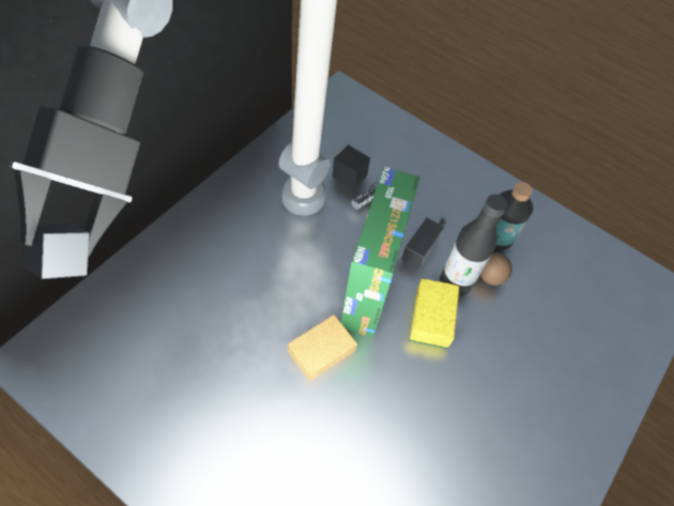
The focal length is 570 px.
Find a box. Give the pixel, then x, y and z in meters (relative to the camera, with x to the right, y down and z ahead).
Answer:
[378, 250], at (0.056, -0.003, 0.774)

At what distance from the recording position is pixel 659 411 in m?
1.540

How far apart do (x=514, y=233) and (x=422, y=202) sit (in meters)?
0.186

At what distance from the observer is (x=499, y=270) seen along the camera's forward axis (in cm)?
96.2

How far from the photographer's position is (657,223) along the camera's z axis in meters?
1.895

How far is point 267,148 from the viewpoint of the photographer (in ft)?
3.731

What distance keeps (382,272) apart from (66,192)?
61.0cm

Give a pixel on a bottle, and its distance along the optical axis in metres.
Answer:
(474,246), 0.865 metres

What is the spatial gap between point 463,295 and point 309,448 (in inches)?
14.73

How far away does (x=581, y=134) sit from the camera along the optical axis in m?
2.091

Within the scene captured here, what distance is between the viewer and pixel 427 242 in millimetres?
993

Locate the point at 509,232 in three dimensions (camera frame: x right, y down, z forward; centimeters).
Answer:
(30.5, -3.5, 99.8)

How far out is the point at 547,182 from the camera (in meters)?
1.955

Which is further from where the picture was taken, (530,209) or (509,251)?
(509,251)

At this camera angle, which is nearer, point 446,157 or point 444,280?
point 444,280

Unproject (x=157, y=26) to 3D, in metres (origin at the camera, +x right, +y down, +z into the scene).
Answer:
(-0.197, -0.249, 0.641)

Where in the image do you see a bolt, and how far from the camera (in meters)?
(365, 197), 1.059 meters

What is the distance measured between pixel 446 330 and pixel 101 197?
21.44 inches

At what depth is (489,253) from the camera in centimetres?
87.4
